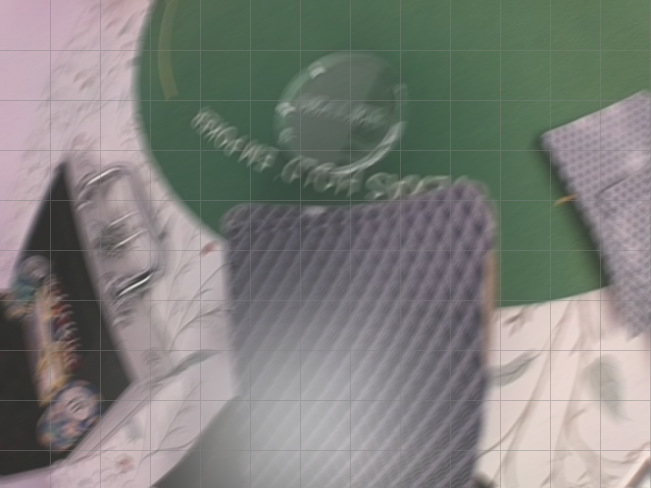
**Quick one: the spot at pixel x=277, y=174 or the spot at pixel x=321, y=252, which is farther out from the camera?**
spot at pixel x=277, y=174

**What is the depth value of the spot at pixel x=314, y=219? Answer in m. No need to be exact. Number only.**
0.07

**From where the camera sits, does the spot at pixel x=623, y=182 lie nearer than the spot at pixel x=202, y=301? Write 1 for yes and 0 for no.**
1

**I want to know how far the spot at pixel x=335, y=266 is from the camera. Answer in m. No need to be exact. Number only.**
0.06

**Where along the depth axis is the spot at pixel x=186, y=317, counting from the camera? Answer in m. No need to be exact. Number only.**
0.19

